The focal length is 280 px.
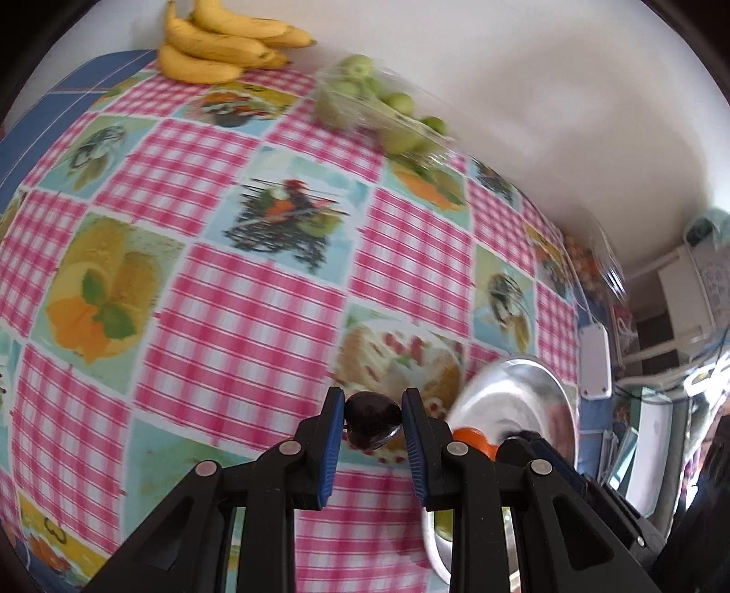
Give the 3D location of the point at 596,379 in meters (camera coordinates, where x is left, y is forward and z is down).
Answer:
(-0.343, 0.317, 0.088)

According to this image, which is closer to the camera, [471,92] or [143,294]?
[143,294]

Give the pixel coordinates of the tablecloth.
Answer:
(237, 319)

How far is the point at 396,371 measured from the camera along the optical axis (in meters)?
0.21

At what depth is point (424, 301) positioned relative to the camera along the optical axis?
242 mm

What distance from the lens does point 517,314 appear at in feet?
0.98

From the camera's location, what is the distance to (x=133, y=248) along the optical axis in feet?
0.48

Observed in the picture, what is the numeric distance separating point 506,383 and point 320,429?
0.23 metres

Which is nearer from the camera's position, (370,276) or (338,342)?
(338,342)

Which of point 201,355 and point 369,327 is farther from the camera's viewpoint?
point 369,327

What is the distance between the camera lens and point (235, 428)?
6.01 inches

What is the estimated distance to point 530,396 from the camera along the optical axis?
264mm

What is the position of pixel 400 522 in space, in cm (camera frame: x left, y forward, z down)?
(-2.4, 17.5, 15.6)

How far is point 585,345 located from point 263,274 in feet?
1.51

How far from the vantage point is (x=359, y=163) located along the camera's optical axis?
0.26 metres

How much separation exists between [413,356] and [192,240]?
0.20m

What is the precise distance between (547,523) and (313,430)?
0.07m

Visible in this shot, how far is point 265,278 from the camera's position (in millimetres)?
188
